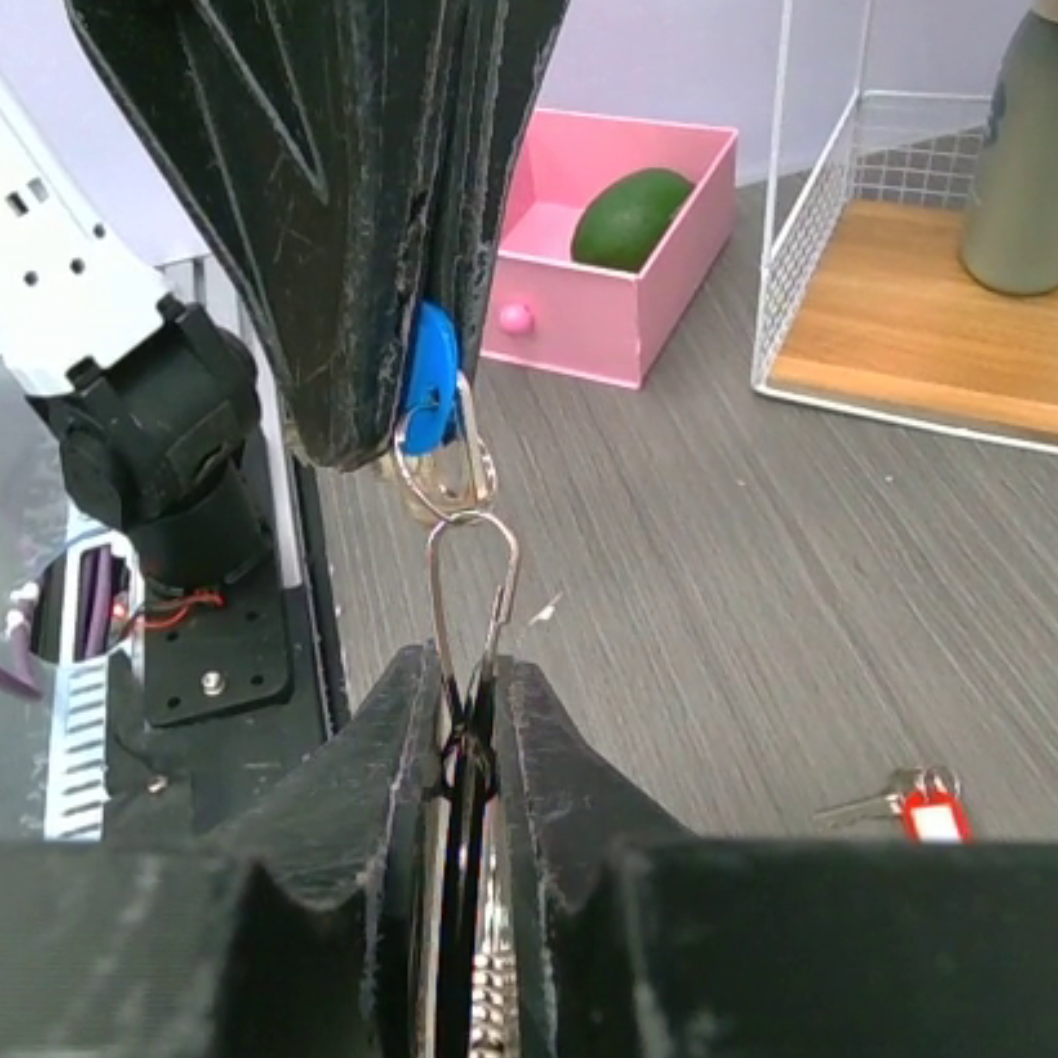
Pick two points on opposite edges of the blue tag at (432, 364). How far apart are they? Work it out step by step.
Physical size ~ 2.0 cm
Edge pixels: (427, 453), (436, 306)
Size in the image = sqrt((436 - 427)**2 + (453 - 306)**2) = 147 px
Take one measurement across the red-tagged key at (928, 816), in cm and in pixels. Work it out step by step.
Physical size ~ 2.4 cm
Edge pixels: (901, 816), (966, 816)
Size in the image = 966 - 901 = 65 px
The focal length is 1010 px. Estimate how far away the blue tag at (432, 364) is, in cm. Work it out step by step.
Distance from the camera = focal length * physical size / size in the image = 1010 * 2.0 / 147 = 13.7 cm
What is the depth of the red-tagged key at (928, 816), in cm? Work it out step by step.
Distance from the camera = focal length * physical size / size in the image = 1010 * 2.4 / 65 = 37.3 cm
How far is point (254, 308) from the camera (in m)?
0.145
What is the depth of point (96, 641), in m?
0.509
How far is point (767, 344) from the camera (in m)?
0.559
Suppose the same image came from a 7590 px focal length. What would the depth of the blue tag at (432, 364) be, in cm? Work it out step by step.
Distance from the camera = focal length * physical size / size in the image = 7590 * 2.0 / 147 = 103.3 cm
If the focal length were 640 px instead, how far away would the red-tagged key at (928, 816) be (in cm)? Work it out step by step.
Distance from the camera = focal length * physical size / size in the image = 640 * 2.4 / 65 = 23.6 cm
